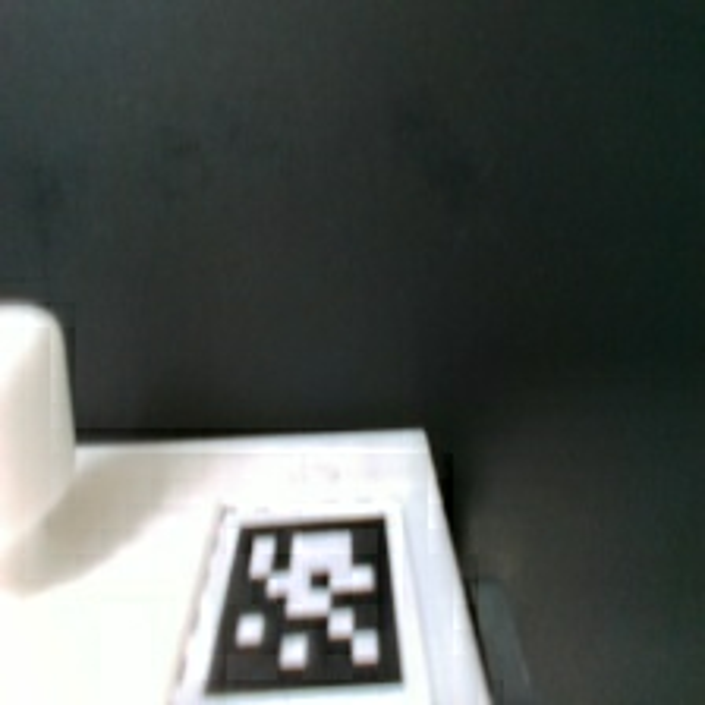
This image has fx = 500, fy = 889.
Point (x=136, y=501) lies at roughly 7.2 centimetres from the camera.
From the lens, point (x=347, y=136) is about 8.0 centimetres away.
The distance separating point (x=536, y=89) and point (x=136, y=501) is roughly 7.1 centimetres.
distance from point (x=11, y=99) to point (x=347, y=136) is roughly 5.4 centimetres
The distance between the lens and point (x=583, y=561) is 9.3 centimetres.
Looking through the camera, point (x=536, y=89) is about 8.0 centimetres away.
